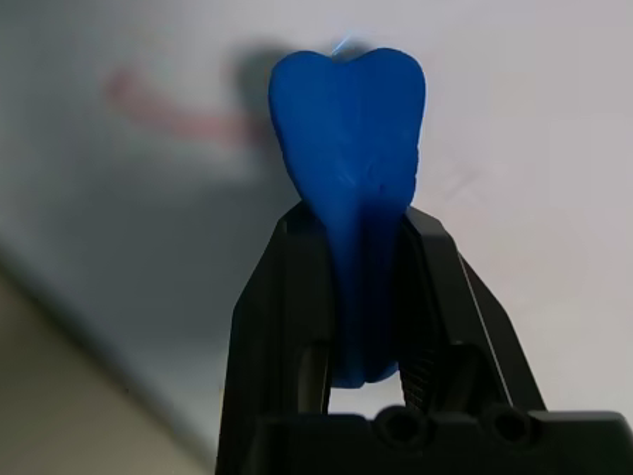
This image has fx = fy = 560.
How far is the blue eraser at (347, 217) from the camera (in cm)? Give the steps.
Actual span ≈ 6.7 cm
Edges: (347, 62), (347, 386)
Span in pixels = 386 - 62 = 324 px
Distance from the camera = focal length × actual span / span in pixels = 560 × 6.7 / 324 = 11.6 cm
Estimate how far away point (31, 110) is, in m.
0.141
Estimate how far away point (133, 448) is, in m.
0.155
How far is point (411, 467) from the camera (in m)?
0.061
